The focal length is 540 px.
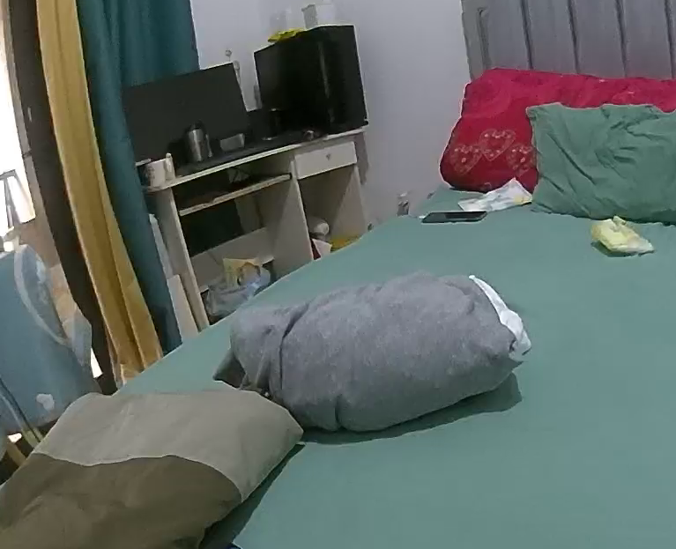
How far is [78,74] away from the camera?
1530 millimetres

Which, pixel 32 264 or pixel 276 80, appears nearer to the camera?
pixel 32 264

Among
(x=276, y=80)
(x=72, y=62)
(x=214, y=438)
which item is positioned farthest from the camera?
(x=276, y=80)

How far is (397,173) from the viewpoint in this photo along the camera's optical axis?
2248 mm

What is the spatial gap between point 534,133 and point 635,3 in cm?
68.5

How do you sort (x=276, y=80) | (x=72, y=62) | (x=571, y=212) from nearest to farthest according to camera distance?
(x=571, y=212)
(x=72, y=62)
(x=276, y=80)

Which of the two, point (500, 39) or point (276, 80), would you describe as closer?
point (500, 39)

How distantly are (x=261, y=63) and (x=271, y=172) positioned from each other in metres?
0.550

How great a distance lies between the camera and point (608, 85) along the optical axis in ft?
4.726

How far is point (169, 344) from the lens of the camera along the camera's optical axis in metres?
1.822

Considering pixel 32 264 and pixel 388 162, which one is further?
pixel 388 162

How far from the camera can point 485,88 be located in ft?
5.326

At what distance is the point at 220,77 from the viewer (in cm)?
204.4

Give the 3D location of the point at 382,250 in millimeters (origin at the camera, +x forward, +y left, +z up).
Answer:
(1187, -95, 52)

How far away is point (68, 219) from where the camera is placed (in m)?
1.700

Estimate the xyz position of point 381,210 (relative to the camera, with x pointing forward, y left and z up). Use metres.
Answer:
(2.348, -0.179, 0.279)

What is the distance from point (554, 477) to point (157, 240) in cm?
158.4

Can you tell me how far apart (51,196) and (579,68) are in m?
1.833

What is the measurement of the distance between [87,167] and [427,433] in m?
1.512

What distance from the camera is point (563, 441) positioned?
445 millimetres

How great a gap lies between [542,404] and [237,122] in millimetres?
1862

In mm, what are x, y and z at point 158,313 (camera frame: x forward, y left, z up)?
(1786, 617, -105)

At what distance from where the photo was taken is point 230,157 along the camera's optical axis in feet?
5.876
